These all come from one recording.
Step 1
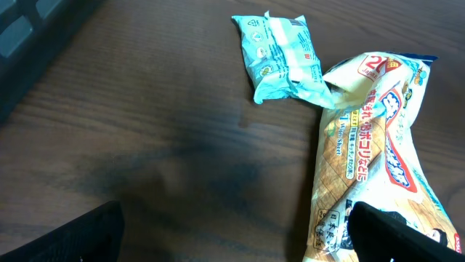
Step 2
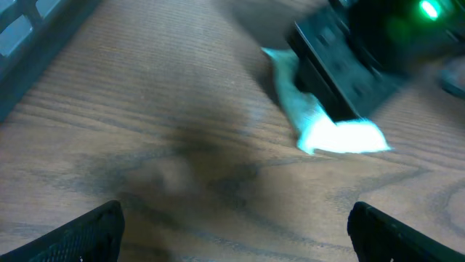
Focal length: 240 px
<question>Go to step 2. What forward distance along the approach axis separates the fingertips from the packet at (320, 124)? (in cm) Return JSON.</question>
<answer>{"value_cm": 13.8}</answer>
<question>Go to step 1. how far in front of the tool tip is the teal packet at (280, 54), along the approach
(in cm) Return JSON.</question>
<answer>{"value_cm": 15.6}</answer>
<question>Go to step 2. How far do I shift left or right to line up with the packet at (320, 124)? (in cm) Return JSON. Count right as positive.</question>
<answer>{"right_cm": 8.4}</answer>
